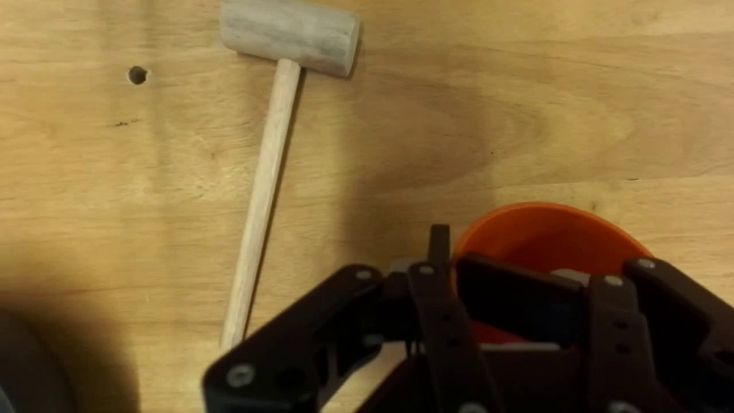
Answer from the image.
- 3D dist the bowl @ (26, 372) to point (712, 212): 34.7 centimeters
- estimated 3D distance, point (71, 269) to point (51, 45): 11.9 centimeters
- the bowl @ (26, 372) depth (from camera): 18.2 centimeters
- lens-to-point (47, 131) distance: 22.4 centimeters
- depth reading for point (702, 315): 10.5 centimeters
